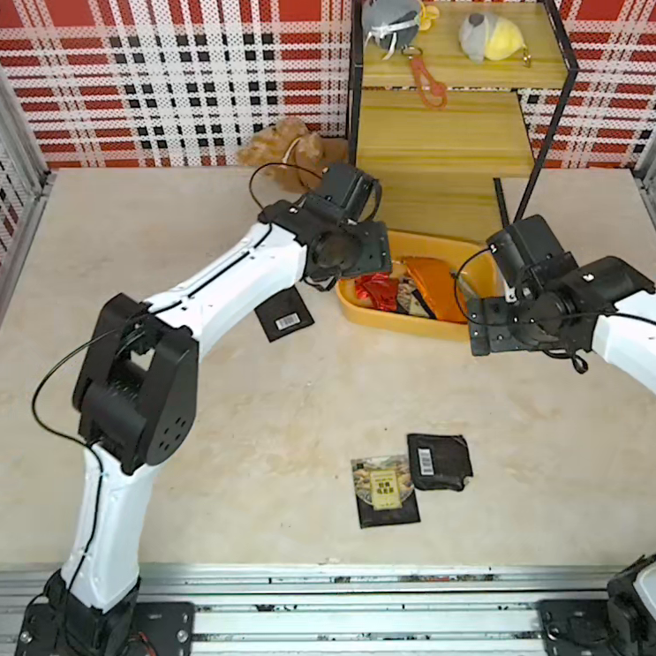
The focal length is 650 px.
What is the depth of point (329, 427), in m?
0.920
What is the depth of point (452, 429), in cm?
91.8
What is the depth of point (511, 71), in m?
0.890
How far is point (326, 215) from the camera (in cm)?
74.3
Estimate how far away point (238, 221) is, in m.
1.174
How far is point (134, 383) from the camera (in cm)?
56.1
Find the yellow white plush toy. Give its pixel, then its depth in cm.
(484, 37), 86.6 cm
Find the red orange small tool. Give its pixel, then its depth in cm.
(433, 93), 86.2 cm
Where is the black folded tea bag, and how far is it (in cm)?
(438, 461), 88.5 cm
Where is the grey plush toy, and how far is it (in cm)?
(390, 14), 87.0 cm
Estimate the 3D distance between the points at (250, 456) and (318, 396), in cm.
12.8
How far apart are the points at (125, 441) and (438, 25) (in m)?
0.729
